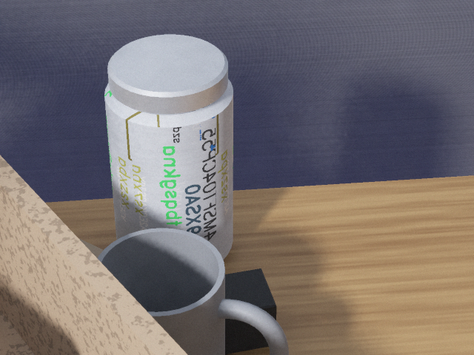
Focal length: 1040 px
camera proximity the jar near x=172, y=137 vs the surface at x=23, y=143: the jar near x=172, y=137
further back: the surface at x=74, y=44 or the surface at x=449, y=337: the surface at x=74, y=44
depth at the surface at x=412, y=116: 1153 millimeters
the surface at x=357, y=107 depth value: 1138 millimeters
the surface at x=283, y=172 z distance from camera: 1180 millimeters
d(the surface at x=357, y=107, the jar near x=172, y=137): 581 millimeters
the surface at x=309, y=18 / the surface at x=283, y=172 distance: 196 millimeters
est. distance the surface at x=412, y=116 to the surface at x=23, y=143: 426 millimeters
